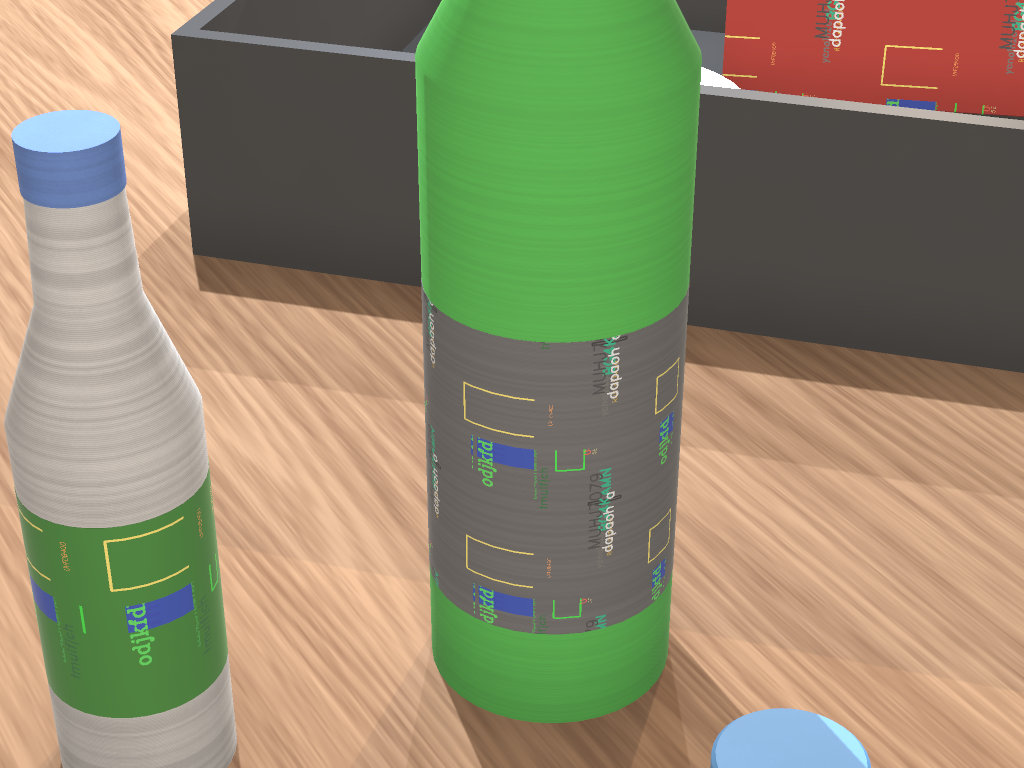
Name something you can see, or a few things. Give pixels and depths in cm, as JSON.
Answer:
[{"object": "bottle", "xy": [112, 475], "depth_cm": 54.2}]

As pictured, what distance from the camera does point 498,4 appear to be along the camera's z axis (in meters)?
0.529

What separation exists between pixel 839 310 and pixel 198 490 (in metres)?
0.393

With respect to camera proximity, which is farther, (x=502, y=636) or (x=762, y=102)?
(x=762, y=102)

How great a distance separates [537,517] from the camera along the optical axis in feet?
1.971

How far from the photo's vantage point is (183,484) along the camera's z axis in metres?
0.559

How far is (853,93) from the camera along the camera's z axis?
111.1 cm

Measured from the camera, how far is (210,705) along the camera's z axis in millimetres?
607

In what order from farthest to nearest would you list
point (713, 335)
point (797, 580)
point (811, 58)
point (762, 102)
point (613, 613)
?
point (811, 58) → point (713, 335) → point (762, 102) → point (797, 580) → point (613, 613)

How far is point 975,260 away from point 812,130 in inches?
3.75

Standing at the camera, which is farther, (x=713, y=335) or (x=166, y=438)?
(x=713, y=335)

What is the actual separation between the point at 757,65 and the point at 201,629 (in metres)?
0.639

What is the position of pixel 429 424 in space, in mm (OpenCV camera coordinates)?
(-28, 14, 619)

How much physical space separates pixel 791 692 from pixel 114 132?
31.5 centimetres

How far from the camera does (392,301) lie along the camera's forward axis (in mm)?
911

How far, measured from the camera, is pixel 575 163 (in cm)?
53.5

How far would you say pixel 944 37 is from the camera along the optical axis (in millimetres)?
1084

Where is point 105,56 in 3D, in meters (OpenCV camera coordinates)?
(-0.265, -0.213, 1.193)
